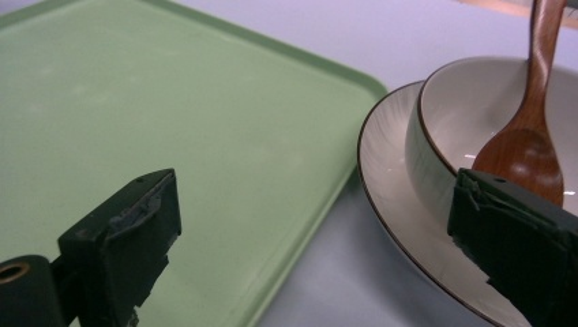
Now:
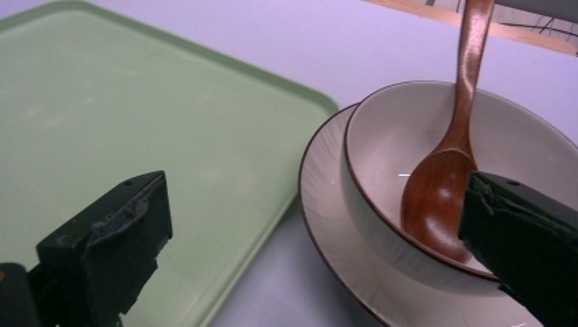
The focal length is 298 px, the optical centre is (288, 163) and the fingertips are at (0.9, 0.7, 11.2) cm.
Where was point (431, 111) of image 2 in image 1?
[498, 88]
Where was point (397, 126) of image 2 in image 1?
[460, 104]
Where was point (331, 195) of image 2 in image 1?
[389, 177]
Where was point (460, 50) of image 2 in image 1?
[533, 25]
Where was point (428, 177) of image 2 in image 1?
[497, 156]
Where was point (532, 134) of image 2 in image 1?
out of view
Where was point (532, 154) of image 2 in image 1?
out of view
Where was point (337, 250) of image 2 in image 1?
[400, 229]
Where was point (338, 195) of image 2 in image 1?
[399, 176]
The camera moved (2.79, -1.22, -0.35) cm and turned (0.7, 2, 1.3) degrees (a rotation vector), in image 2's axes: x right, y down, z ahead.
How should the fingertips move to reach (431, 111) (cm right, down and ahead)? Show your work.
Match in image 1: (498, 88)
Lens distortion: small
Corrected for the turn = (498, 88) rotated by (-0.7, -2, -1.3) degrees = (481, 89)
Disparity in x = 481 − 431 = 50 px
Pixels from centre = 481 − 288 = 193 px
Depth = (focal length × move right − pixels from centre × move ahead) / disparity = (298 × 2.79 − 193 × (-0.35)) / 50 = (831.42 − (-67.55)) / 50 = 898.97 / 50 = 18.0 cm
Right of the camera = (x − centre x) × depth / focal length = (431 − 288) × 18.0 / 298 = 8.6 cm
Down from the camera = (y − centre y) × depth / focal length = (111 − 163) × 18.0 / 298 = -3.1 cm
Offset = (right, down, depth) − fingertips = (8.6, -3.1, 18.0) − (0.9, 0.7, 11.2) = (7.7, -3.8, 6.8) cm
Between the fingers? no
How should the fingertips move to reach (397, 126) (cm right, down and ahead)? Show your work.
Match in image 1: (460, 104)
Lens distortion: small
Corrected for the turn = (460, 104) rotated by (-0.7, -2, -1.3) degrees = (445, 105)
Disparity in x = 445 − 397 = 48 px
Pixels from centre = 445 − 288 = 157 px
Depth = (focal length × move right − pixels from centre × move ahead) / disparity = (298 × 2.79 − 157 × (-0.35)) / 48 = (831.42 − (-54.95)) / 48 = 886.37 / 48 = 18.5 cm
Right of the camera = (x − centre x) × depth / focal length = (397 − 288) × 18.5 / 298 = 6.8 cm
Down from the camera = (y − centre y) × depth / focal length = (126 − 163) × 18.5 / 298 = -2.3 cm
Offset = (right, down, depth) − fingertips = (6.8, -2.3, 18.5) − (0.9, 0.7, 11.2) = (5.9, -3.0, 7.3) cm
Between the fingers? no
